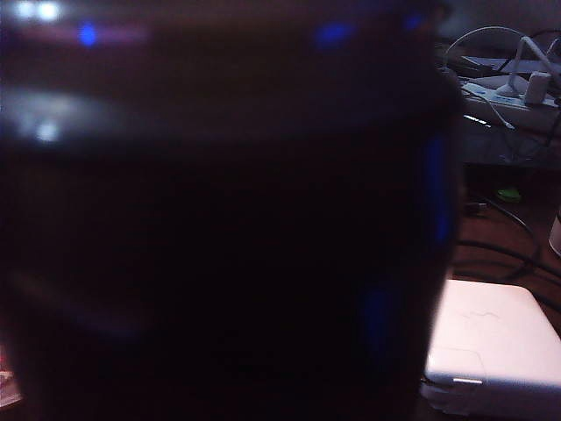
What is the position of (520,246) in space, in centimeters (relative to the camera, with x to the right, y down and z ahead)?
(19.9, 3.1, 33.9)

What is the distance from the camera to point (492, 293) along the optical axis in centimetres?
24.1

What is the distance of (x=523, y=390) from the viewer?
18.7 cm

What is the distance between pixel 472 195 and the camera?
0.41 metres

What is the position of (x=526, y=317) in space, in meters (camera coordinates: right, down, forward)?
(0.134, 0.061, 0.223)

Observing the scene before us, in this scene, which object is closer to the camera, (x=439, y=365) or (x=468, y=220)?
(x=439, y=365)

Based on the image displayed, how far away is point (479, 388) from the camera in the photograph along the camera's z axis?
189 mm

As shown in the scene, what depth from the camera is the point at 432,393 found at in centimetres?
19.5

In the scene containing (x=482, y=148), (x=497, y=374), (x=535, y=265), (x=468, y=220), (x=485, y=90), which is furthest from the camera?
(x=485, y=90)

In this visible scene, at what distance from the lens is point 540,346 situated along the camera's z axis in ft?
0.67

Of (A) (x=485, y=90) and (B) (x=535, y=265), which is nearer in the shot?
(B) (x=535, y=265)

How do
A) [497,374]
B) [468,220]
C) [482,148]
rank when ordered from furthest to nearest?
[482,148] > [468,220] > [497,374]

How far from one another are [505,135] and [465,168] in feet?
0.42

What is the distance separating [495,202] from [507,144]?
100mm

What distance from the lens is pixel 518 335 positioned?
0.21 metres

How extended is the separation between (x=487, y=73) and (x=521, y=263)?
2.346ft

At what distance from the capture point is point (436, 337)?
209 mm

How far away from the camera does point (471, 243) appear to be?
0.34m

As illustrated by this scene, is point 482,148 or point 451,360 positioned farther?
point 482,148

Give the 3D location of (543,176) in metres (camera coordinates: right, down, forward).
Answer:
(0.263, -0.033, 0.409)

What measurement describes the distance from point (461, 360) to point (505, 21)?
95.3 cm

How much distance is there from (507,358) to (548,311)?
97 millimetres
